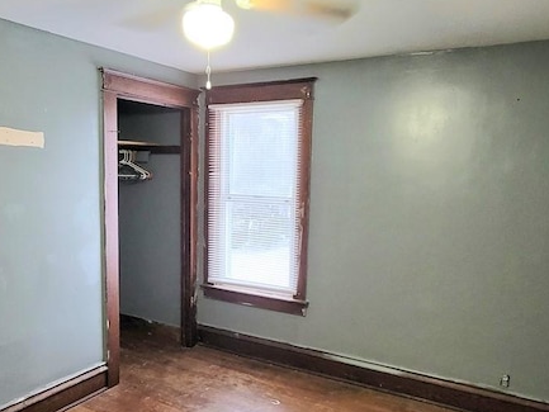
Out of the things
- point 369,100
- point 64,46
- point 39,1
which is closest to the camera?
point 39,1

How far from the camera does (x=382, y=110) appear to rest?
136 inches

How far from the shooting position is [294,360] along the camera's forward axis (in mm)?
3826

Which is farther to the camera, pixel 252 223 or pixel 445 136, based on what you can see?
pixel 252 223

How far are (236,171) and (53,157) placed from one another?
5.04ft

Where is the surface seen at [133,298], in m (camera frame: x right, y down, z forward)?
(-1.43, 0.94, 4.69)

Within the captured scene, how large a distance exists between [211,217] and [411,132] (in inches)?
71.7

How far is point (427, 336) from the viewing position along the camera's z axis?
3.35 meters

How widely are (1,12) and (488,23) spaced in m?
2.60

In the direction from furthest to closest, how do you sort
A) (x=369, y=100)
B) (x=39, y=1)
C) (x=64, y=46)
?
(x=369, y=100)
(x=64, y=46)
(x=39, y=1)

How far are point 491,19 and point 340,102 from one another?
1.20 metres

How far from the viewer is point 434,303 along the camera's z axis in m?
3.32

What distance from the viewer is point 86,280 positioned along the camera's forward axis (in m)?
3.18

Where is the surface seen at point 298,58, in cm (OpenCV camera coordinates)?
(17, -106, 353)

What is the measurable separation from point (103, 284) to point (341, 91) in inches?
88.1

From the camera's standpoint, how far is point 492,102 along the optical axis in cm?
311

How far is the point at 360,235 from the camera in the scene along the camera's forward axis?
3.57 metres

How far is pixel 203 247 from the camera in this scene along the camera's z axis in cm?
423

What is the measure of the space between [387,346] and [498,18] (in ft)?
7.31

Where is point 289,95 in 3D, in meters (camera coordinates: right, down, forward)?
(0.11, -0.85, 3.74)

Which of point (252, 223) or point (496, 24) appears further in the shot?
point (252, 223)

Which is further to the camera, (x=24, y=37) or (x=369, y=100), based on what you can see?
(x=369, y=100)

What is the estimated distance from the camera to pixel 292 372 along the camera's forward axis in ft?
12.4
